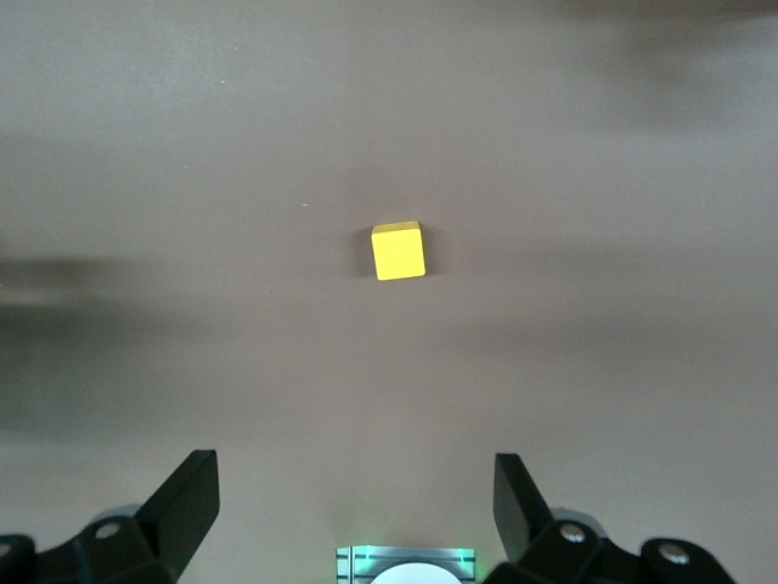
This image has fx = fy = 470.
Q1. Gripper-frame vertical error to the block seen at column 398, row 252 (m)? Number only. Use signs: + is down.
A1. -0.065

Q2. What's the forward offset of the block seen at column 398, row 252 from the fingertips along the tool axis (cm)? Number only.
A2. 31.9

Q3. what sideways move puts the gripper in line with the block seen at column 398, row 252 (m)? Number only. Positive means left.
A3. -0.020

